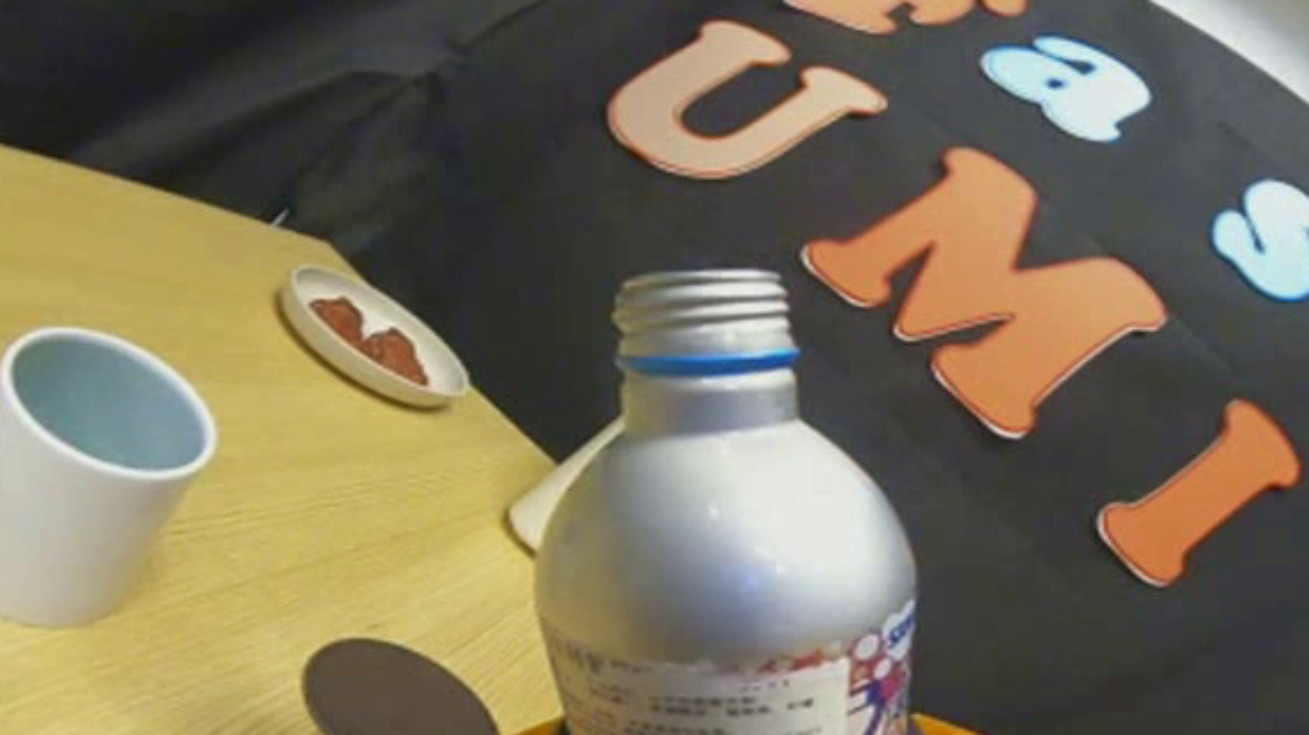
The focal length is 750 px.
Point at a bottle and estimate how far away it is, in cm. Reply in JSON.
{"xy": [727, 620], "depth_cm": 10.0}
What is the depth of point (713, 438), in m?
0.109
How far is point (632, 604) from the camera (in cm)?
10.3
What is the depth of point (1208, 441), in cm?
80.1
